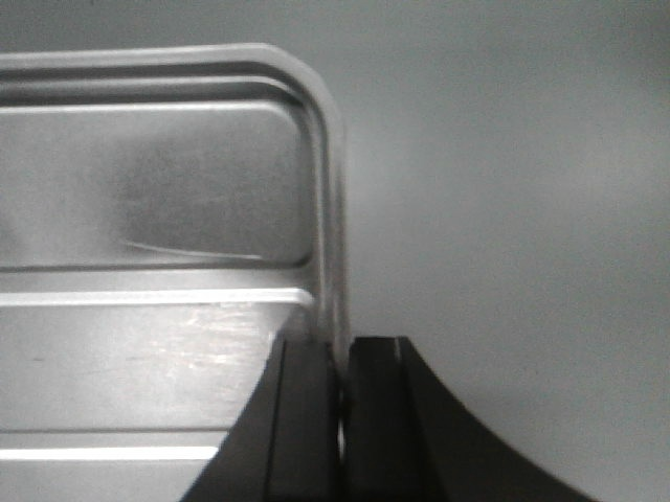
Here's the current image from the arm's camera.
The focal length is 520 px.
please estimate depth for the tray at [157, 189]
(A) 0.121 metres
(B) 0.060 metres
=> (A) 0.121 metres
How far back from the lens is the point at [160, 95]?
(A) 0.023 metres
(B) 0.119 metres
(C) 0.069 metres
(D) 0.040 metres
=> (B) 0.119 metres
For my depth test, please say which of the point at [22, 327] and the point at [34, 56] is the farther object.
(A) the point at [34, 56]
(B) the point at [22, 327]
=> (B) the point at [22, 327]
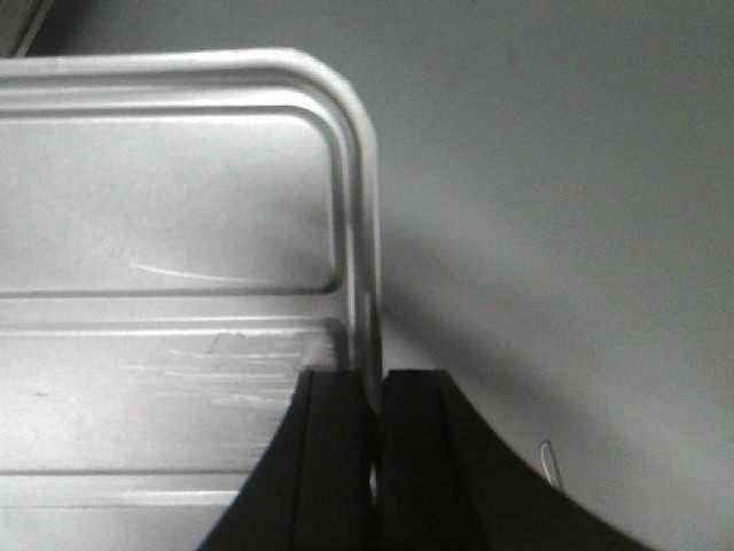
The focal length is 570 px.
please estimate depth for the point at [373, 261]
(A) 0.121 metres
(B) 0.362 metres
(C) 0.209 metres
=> (A) 0.121 metres
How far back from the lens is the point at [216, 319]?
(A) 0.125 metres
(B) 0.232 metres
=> (A) 0.125 metres
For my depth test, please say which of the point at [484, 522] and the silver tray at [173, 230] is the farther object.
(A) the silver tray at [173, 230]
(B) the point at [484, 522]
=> (A) the silver tray at [173, 230]
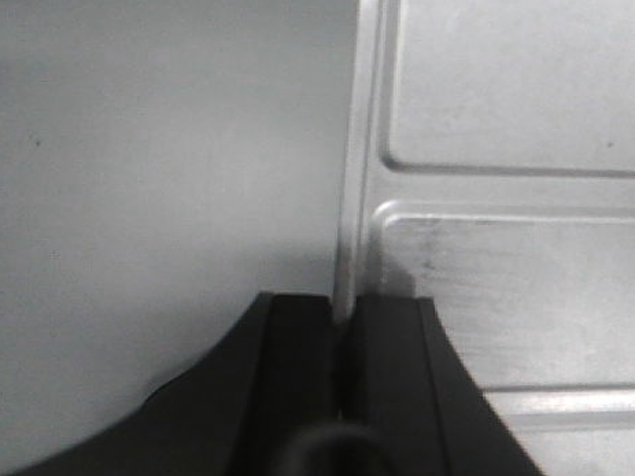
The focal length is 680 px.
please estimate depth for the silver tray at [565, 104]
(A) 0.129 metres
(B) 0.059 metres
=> (A) 0.129 metres
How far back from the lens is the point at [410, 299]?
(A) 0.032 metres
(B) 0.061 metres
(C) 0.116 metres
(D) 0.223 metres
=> (C) 0.116 metres
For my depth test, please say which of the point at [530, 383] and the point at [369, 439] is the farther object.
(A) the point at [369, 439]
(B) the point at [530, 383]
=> (B) the point at [530, 383]
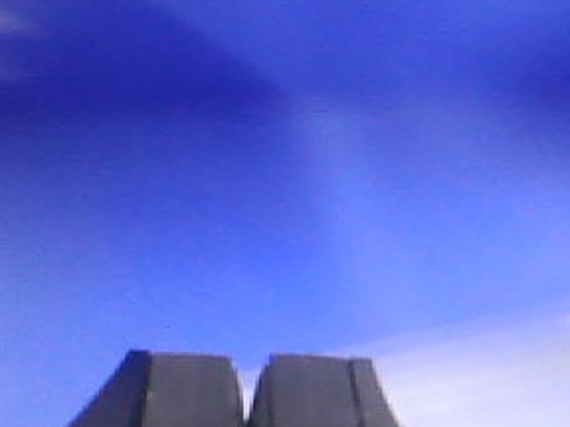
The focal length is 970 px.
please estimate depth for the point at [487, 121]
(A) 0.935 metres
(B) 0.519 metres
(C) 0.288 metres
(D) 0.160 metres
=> (B) 0.519 metres
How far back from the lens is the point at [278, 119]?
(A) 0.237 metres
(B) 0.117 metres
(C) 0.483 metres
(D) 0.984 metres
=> (C) 0.483 metres
